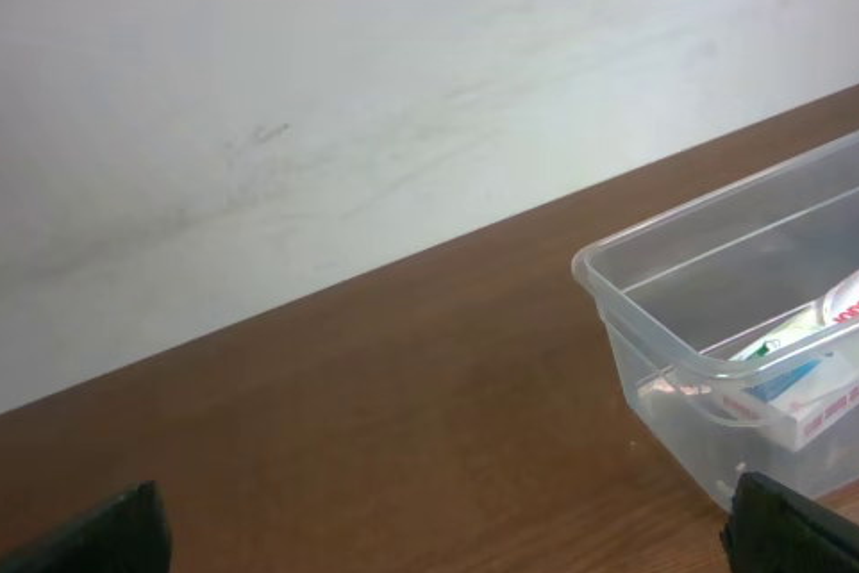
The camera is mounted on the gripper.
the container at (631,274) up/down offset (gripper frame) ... 5.5 cm down
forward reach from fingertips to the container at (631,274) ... 22.5 cm
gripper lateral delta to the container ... 9.9 cm right
